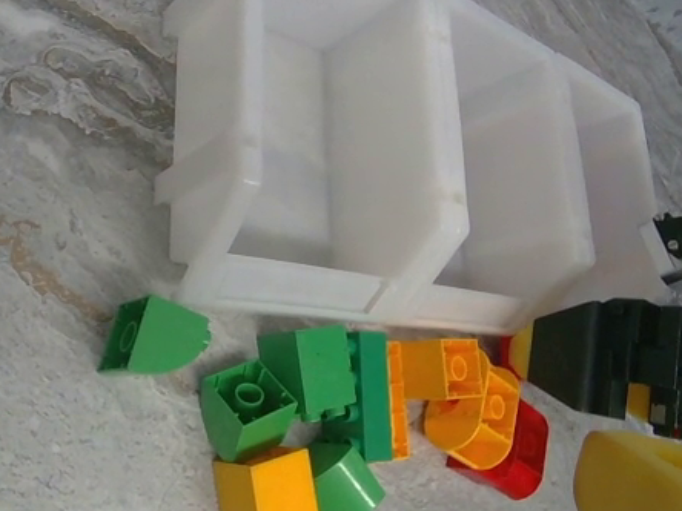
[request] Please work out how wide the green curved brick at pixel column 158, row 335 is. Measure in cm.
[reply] Approximately 3.0 centimetres.
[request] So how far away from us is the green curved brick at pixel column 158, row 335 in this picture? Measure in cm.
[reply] Approximately 23.9 centimetres.
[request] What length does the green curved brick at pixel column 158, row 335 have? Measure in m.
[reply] Approximately 0.043 metres.
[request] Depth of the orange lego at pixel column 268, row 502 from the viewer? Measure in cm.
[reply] Approximately 25.1 centimetres.
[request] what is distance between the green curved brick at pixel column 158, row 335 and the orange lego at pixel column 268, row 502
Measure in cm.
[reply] Approximately 8.5 centimetres.
